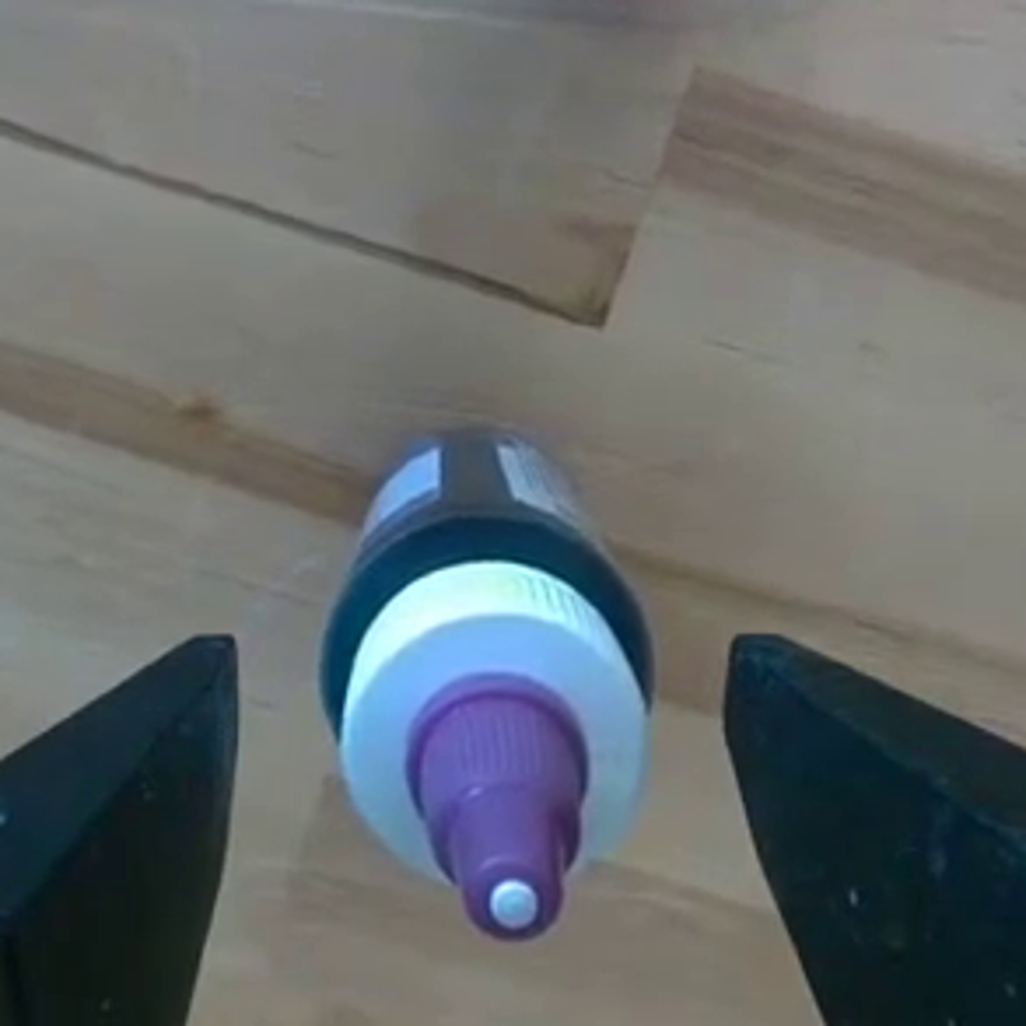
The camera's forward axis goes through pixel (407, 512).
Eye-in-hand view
Assuming the axes x forward, y right, z down, what is the location of the purple bottle in millimeters relative to the camera? (94, 7, 14)
